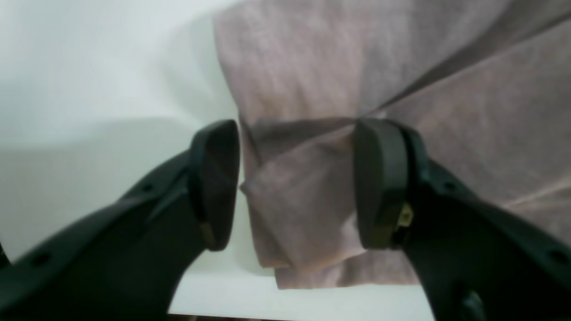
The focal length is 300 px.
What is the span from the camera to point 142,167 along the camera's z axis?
0.18 m

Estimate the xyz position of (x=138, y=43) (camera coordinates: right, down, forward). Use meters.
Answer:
(-0.076, -0.061, 0.162)

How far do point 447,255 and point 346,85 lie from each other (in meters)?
0.08

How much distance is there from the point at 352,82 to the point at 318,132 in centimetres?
2.8

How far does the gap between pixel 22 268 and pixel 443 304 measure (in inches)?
3.63

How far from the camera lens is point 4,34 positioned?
18.2 centimetres

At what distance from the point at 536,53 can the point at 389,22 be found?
0.191 ft

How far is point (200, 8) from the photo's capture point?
147 mm

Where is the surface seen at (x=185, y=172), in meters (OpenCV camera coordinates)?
(-0.029, 0.004, 0.090)

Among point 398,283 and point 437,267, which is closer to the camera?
point 437,267

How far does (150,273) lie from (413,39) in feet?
0.41

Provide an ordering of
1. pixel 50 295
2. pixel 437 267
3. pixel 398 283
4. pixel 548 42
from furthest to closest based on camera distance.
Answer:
pixel 398 283 > pixel 548 42 > pixel 437 267 > pixel 50 295

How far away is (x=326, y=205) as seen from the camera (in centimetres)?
12.3

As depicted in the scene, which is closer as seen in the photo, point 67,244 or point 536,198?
point 67,244

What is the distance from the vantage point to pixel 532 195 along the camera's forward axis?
11.4 centimetres

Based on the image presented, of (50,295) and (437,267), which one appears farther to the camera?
(437,267)

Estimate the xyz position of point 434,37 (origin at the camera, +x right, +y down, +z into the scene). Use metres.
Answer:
(0.061, -0.050, 0.119)

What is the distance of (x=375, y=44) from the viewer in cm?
12.6

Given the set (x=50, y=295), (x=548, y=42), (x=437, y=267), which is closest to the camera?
(x=50, y=295)

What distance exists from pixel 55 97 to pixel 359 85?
0.582ft

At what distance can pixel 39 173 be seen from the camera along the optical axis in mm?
207

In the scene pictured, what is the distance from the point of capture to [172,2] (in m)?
0.15

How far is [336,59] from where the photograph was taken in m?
0.13
